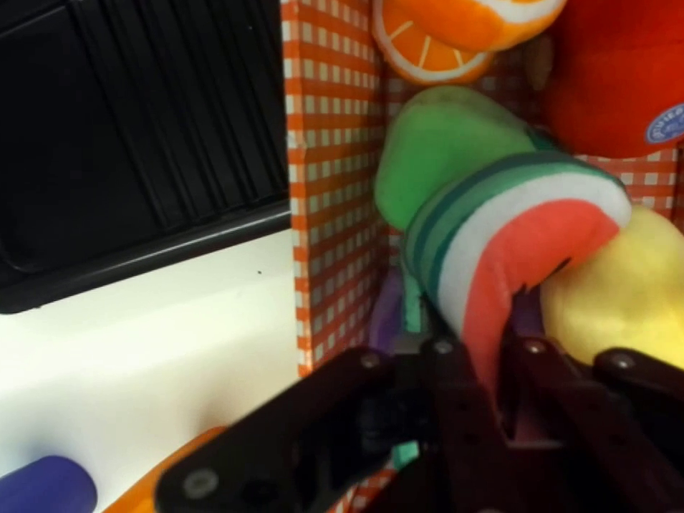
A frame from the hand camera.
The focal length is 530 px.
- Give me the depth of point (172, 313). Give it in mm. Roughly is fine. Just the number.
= 305
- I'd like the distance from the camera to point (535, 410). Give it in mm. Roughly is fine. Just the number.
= 106
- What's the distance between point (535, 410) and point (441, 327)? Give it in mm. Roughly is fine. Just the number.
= 41
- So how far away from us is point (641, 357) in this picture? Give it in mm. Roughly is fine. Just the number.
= 117
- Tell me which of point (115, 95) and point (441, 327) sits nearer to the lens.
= point (441, 327)
